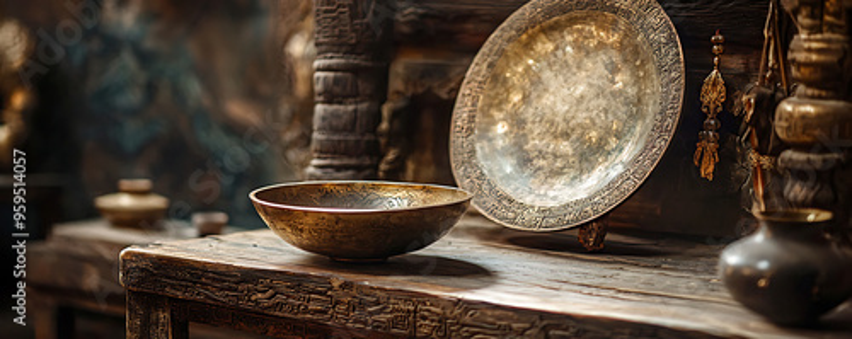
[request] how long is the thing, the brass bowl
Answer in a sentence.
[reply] That's around 0.18 m.
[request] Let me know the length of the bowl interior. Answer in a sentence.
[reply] I make the bowl interior about 0.21 m.
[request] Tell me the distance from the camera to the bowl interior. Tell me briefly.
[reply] 1.14 m.
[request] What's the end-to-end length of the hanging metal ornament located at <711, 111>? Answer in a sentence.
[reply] I'd say 0.14 m.
